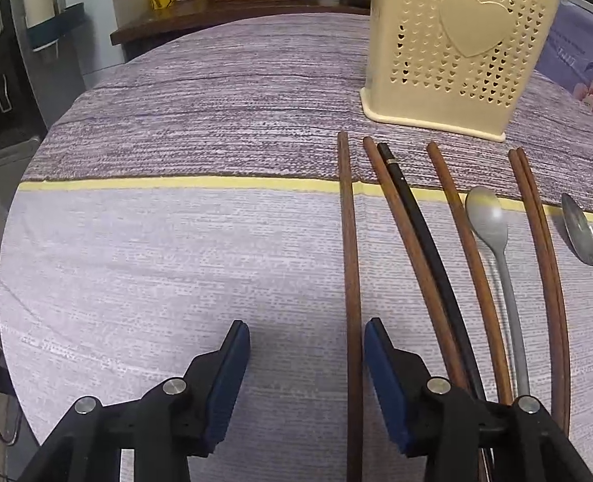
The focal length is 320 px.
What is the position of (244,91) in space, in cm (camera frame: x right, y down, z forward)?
(-4.8, -13.7, 26.4)

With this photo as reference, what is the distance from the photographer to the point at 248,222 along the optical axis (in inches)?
6.58

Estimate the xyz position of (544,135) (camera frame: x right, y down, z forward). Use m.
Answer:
(0.265, -0.115, 0.247)

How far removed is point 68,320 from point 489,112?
324 mm

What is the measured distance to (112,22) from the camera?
0.610 meters

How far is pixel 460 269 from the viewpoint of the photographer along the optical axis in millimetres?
148

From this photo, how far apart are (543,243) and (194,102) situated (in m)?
0.293

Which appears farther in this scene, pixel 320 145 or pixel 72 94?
pixel 72 94

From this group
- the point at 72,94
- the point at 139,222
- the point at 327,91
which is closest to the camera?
the point at 139,222

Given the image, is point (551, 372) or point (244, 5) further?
point (244, 5)

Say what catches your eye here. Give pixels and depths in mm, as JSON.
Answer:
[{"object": "pale spoon", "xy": [494, 241], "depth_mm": 150}, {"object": "purple striped cloth", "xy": [184, 262], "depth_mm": 152}, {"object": "cream perforated utensil holder", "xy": [456, 56], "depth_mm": 180}]

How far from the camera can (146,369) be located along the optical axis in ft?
0.384

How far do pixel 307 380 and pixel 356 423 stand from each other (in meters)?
0.026

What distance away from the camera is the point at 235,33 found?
15.88 inches

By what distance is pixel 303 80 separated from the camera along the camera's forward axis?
0.280 meters

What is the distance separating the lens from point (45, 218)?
172mm

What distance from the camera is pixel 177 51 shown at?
36.3cm

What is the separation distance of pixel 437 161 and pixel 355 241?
0.093 metres
